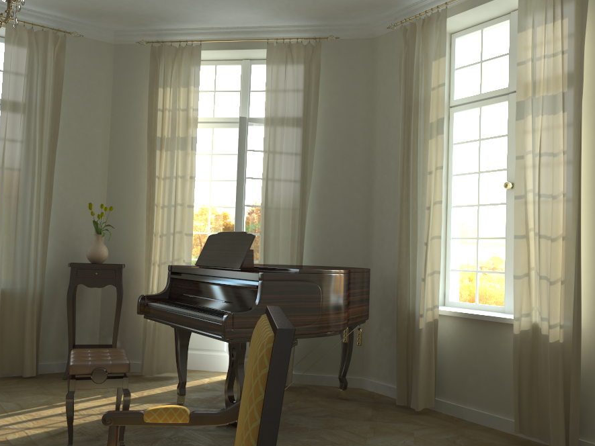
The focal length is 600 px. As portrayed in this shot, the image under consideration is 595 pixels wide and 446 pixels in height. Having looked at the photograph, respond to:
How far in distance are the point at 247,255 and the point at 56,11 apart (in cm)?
355

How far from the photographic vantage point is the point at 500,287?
4970 mm

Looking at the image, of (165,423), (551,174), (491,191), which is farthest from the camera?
(491,191)

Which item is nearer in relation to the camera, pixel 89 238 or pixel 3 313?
pixel 3 313

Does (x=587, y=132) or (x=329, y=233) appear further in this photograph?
(x=329, y=233)

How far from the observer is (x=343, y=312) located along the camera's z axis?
166 inches

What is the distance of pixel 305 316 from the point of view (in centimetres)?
394

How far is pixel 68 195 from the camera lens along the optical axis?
619 cm

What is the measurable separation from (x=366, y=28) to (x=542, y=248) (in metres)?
2.98

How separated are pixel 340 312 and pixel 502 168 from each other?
1992mm

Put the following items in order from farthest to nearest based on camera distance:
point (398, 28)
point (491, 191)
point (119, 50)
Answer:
point (119, 50)
point (398, 28)
point (491, 191)

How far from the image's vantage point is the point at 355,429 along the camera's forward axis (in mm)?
4409

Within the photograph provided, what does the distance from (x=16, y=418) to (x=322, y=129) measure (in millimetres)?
3705

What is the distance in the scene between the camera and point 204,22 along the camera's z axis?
6068 millimetres

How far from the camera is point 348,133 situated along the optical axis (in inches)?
236

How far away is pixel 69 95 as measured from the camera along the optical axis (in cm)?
622

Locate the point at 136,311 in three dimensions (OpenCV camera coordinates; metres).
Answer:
(-1.69, 0.93, 6.28)

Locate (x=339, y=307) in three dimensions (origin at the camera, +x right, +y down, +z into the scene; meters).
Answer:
(0.30, 0.60, 4.18)

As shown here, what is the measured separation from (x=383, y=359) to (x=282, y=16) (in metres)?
3.45

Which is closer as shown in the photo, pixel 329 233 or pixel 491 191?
pixel 491 191

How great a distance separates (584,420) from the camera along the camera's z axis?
3.99 m

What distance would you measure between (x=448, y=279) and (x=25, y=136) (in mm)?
4252

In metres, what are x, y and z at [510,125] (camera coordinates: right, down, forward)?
(1.78, -0.82, 4.95)
